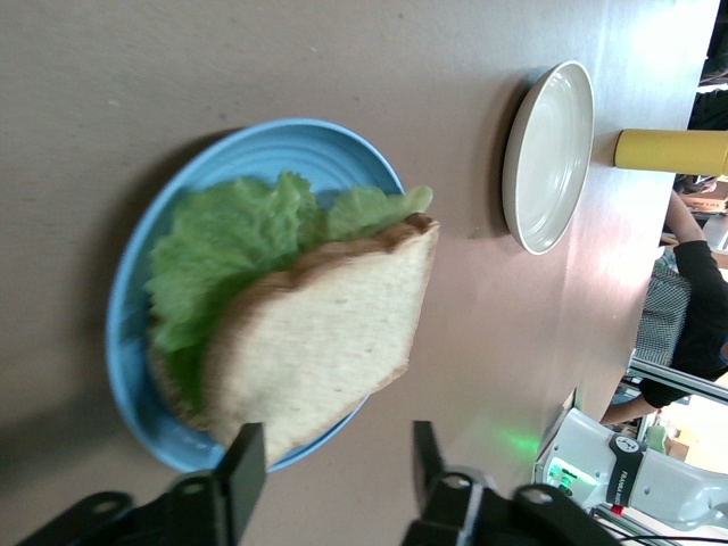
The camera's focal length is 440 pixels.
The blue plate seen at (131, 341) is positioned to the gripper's left.
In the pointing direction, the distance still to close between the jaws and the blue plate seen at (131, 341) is 33 mm.
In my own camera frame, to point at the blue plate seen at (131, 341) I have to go up.
